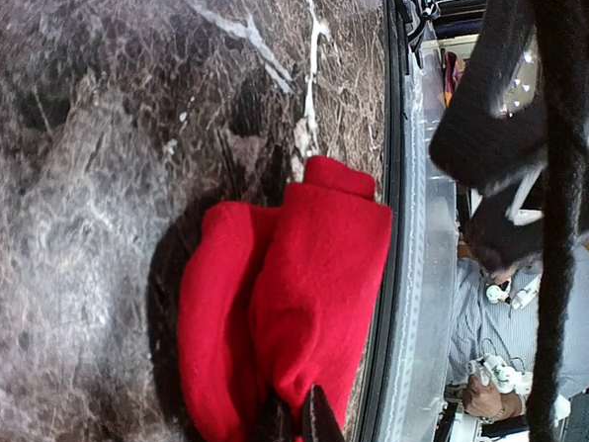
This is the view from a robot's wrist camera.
Looking through the camera, the point at (293,137) is about 11.8 cm away.
From where the picture was taken, the point at (220,265) is about 7.5 cm away.
Going straight from the point at (343,346) to the point at (382,197) covers 13.7 cm.
In this image, the depth of the point at (461,333) is roughly 80.7 cm.
Seen from the camera, the point at (343,346) lies at a depth of 8.7 cm.
The point at (382,197) has a depth from the camera of 20.8 cm.
